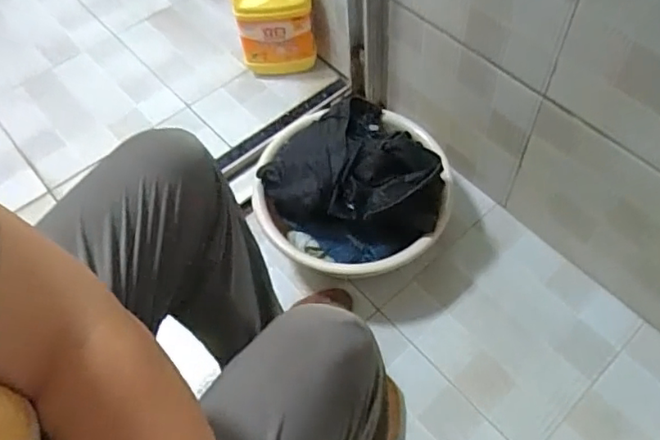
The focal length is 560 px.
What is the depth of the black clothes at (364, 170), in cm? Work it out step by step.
Endpoints: (256, 176), (448, 176)
Actual span ≈ 30.6 cm
Span in the image = 448 - 256 = 192 px
Distance from the camera = focal length * actual span / span in the image = 560 * 30.6 / 192 = 89.2 cm
